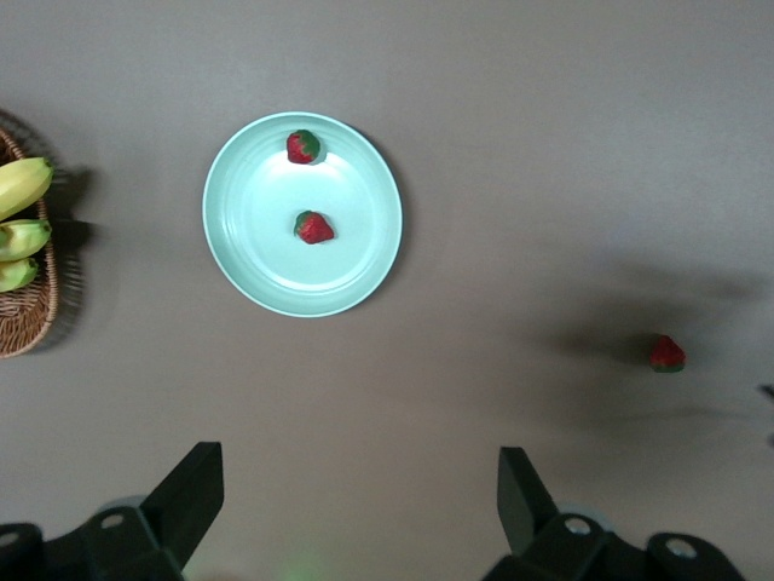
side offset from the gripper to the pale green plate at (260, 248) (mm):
126 to the left
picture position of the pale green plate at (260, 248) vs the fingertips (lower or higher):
higher
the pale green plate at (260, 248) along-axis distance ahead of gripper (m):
0.332
